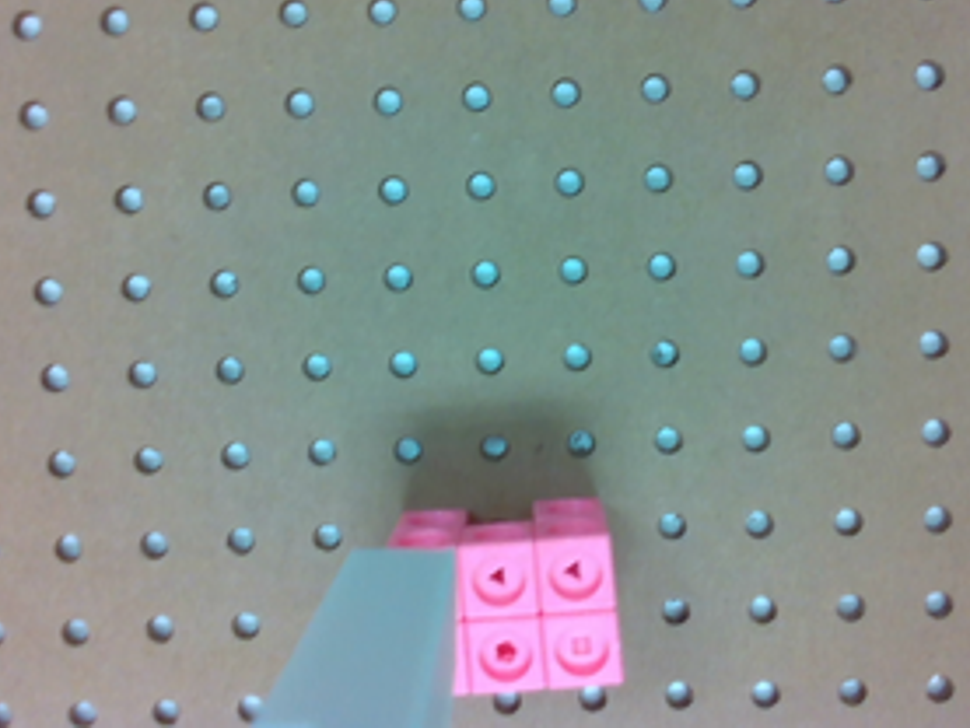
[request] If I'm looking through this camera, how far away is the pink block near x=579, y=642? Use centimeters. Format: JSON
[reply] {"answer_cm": 27.4}
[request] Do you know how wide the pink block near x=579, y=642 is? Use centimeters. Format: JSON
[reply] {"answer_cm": 1.8}
